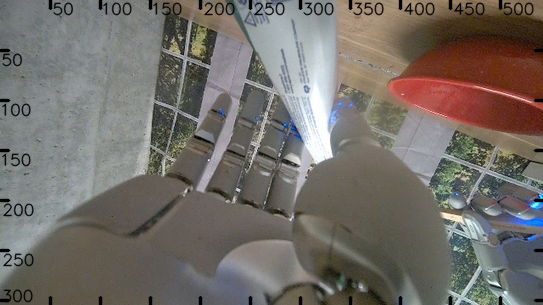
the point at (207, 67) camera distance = 0.740 meters
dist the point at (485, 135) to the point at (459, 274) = 0.448 meters
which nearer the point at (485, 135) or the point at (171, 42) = the point at (485, 135)
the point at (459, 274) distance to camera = 0.650 meters
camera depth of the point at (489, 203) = 0.211 meters
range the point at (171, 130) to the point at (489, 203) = 0.939 meters
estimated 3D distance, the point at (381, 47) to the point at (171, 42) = 0.780 meters
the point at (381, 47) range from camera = 0.291 meters
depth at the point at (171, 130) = 0.830 meters
